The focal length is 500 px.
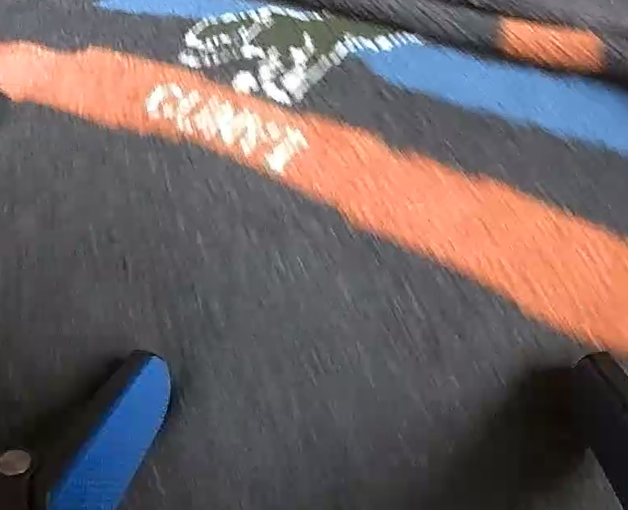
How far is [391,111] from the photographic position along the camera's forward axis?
149mm

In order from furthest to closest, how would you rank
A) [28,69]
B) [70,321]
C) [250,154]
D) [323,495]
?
[28,69] → [250,154] → [70,321] → [323,495]

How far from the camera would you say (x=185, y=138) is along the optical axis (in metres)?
0.148

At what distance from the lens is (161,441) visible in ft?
0.340

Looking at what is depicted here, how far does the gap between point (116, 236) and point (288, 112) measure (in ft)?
0.211

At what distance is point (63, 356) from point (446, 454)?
0.094 m

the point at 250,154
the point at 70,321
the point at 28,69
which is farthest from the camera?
the point at 28,69

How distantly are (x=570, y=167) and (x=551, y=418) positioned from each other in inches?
2.86

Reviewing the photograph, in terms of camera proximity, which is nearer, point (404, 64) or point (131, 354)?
point (131, 354)

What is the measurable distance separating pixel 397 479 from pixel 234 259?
65 mm

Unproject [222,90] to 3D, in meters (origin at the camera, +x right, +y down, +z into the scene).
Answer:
(-0.031, -0.054, 0.159)

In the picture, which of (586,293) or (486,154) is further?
(486,154)

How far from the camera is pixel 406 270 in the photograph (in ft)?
0.389

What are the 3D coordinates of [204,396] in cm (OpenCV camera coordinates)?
(-2.5, 3.2, 10.8)

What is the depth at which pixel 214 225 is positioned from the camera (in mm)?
130

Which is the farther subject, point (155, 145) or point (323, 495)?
point (155, 145)

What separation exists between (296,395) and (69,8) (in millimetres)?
217

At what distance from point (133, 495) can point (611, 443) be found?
10.0cm

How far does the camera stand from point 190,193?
13.7 cm

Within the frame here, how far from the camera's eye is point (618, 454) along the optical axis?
3.06 inches

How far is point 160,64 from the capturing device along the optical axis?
0.559 ft

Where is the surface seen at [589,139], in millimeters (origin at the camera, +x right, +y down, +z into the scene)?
(84, -35, 134)

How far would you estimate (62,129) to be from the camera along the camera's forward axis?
0.157 metres
